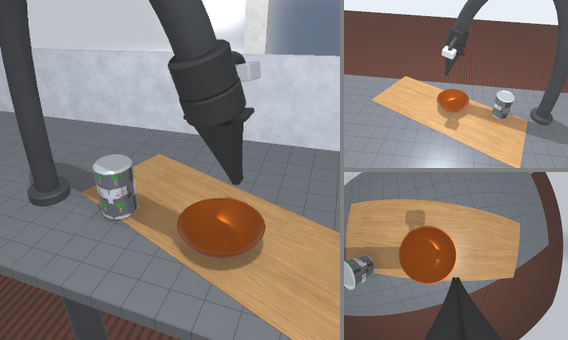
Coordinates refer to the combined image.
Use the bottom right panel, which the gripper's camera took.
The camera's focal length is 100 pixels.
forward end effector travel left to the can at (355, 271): 0.9cm
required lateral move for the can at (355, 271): left
